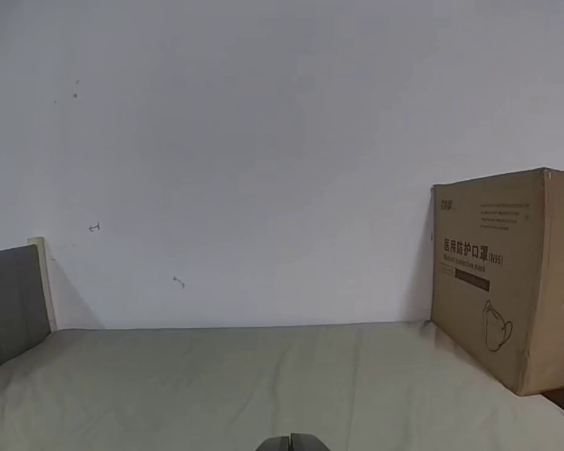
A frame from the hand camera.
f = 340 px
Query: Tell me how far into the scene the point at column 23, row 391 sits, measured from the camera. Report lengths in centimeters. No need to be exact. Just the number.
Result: 64
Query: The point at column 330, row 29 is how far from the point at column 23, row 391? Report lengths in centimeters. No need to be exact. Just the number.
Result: 148
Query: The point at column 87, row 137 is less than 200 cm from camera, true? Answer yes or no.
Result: Yes
